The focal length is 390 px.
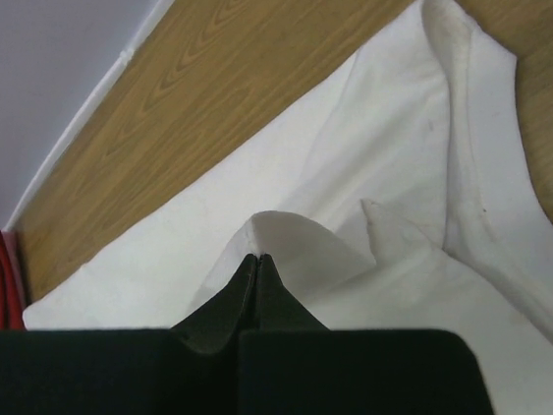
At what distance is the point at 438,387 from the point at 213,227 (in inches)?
11.51

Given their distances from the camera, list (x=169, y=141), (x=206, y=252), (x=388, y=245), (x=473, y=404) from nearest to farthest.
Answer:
(x=473, y=404), (x=388, y=245), (x=206, y=252), (x=169, y=141)

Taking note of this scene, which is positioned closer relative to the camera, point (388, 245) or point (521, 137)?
point (521, 137)

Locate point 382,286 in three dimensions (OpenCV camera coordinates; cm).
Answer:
(5.8, 4.3, 21.1)

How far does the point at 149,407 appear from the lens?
0.032 metres

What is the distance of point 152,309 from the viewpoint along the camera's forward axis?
1.225 ft

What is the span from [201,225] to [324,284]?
148 mm

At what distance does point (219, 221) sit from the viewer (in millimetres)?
312

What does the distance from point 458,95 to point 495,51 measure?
0.025m

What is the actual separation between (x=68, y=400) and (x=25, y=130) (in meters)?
0.594

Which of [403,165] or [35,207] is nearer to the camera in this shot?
[403,165]

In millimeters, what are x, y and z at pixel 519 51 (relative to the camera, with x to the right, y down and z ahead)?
(115, -74, 182)

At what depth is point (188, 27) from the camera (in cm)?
35.3

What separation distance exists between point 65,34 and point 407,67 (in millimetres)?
364

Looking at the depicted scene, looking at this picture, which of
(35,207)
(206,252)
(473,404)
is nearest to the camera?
(473,404)

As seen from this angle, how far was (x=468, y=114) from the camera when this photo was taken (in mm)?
194

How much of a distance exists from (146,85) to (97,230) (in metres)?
0.189

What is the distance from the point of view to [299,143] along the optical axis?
26.0 centimetres

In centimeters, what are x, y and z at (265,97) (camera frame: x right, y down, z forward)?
(-0.8, -8.1, 28.8)

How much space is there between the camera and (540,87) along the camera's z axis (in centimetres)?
17.6

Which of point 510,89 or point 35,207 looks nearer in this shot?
point 510,89

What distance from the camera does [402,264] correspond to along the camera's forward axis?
0.203 metres

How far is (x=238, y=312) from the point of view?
3.56 inches
